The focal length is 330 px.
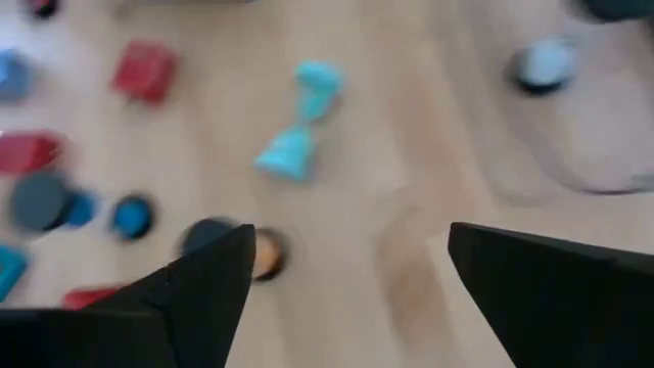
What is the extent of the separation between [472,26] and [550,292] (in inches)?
12.43

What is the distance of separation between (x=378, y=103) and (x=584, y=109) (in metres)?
0.175

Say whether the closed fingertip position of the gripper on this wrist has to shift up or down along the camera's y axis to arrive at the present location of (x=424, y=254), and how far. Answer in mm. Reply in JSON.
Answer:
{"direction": "down", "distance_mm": 40}

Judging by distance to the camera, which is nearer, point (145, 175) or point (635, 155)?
point (635, 155)

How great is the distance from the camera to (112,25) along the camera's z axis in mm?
379

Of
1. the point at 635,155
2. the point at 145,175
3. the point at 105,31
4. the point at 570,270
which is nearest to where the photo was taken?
the point at 570,270

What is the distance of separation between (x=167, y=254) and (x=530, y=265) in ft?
1.012

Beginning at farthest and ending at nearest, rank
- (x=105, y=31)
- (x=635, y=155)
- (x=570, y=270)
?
(x=105, y=31), (x=635, y=155), (x=570, y=270)

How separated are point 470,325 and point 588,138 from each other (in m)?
0.184

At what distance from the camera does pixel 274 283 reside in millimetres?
288

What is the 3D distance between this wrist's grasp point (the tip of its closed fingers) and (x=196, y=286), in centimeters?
5.5

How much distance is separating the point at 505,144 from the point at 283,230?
0.680 ft

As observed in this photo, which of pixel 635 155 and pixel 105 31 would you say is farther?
pixel 105 31

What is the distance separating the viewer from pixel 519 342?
77 mm

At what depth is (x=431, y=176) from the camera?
289 millimetres

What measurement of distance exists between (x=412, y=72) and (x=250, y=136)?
0.166 metres

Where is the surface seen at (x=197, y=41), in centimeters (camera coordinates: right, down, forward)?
(-13.7, -15.3, 35.6)

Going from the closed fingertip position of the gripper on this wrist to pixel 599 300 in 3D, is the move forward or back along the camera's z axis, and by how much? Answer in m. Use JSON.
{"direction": "back", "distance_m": 0.052}

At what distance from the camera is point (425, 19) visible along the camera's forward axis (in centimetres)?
32.3

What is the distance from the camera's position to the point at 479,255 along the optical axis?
0.090m

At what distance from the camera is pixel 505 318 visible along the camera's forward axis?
81 mm

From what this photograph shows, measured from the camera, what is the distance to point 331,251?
0.943 ft

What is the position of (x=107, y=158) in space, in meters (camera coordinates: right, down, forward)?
(-0.224, -0.025, 0.340)

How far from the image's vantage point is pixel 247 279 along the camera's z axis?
0.324 feet

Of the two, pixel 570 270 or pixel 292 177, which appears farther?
pixel 292 177

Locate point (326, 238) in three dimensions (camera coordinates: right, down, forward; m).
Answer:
(0.001, 0.048, 0.291)

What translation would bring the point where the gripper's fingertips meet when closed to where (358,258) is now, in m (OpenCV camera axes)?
(0.018, 0.045, 0.174)
